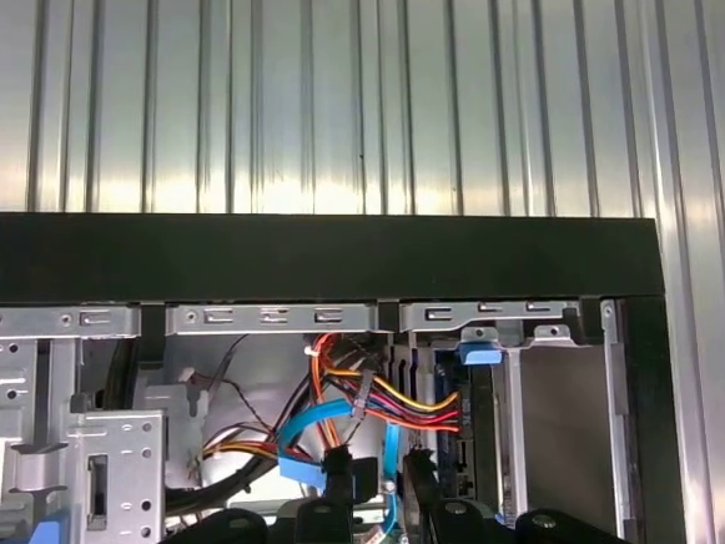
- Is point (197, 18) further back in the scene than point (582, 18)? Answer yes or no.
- No.
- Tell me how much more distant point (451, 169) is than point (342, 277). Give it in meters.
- 0.209 m.
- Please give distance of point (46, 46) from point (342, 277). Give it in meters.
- 0.330 m.
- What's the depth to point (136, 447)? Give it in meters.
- 0.191 m.
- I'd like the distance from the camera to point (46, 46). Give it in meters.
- 0.364 m.
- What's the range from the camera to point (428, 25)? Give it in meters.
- 0.418 m.
